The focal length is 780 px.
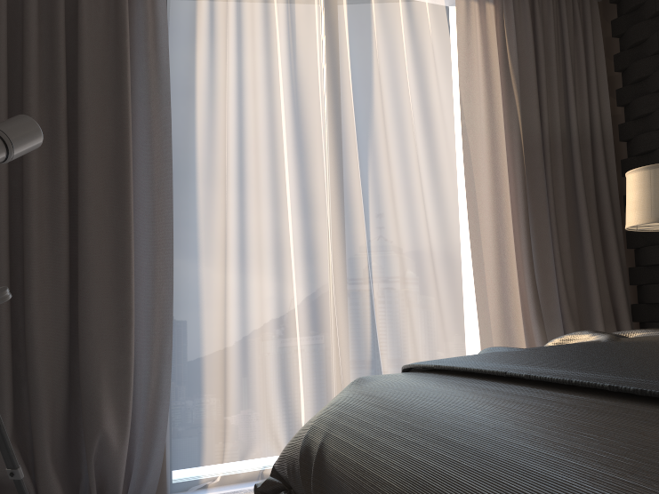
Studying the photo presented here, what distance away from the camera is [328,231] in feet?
11.6

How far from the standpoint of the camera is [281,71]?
3535 millimetres

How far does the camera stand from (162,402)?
3.15 m

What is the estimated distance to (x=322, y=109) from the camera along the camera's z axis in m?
3.69

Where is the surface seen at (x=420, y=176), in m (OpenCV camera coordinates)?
(0.44, -0.35, 3.80)

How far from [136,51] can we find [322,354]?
1.49 metres

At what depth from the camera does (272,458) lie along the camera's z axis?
11.2ft

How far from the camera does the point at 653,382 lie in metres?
1.01

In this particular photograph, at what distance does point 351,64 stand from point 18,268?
5.62ft

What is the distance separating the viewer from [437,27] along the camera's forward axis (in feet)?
13.0

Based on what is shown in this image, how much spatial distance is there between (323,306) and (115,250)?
91 cm

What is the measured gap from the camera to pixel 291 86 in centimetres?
363

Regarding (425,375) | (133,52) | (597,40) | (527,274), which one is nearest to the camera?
(425,375)

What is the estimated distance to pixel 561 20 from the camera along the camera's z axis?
13.9 feet

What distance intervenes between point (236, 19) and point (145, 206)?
97 cm

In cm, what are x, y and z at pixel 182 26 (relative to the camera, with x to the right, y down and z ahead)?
(-61, -94, 340)

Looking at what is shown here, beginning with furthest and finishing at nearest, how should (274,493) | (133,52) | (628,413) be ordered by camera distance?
(133,52) → (274,493) → (628,413)

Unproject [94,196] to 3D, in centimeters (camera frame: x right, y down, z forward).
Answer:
(-87, -19, 309)

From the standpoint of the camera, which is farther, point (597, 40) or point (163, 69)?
point (597, 40)

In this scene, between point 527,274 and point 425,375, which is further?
point 527,274

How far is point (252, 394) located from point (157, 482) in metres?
0.52

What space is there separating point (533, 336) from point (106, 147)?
2.17 meters

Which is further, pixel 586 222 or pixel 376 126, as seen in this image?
pixel 586 222
